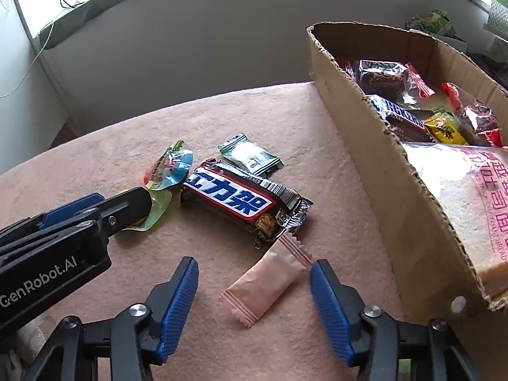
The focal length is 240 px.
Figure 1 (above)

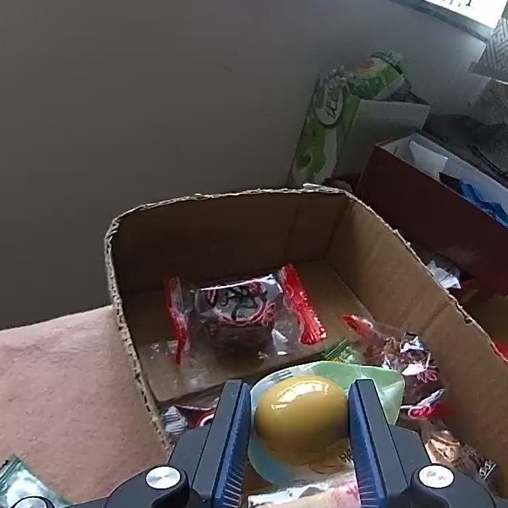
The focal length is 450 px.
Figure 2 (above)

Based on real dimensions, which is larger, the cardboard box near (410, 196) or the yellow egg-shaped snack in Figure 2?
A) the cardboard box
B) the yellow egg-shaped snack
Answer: A)
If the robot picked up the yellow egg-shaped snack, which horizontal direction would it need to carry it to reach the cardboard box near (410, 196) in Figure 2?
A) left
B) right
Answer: B)
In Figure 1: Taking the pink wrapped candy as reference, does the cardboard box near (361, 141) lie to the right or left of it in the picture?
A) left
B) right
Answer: B)
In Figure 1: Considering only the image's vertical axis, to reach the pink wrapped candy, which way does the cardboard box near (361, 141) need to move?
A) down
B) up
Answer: A)
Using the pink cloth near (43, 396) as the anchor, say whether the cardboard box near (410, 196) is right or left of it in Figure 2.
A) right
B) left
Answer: A)
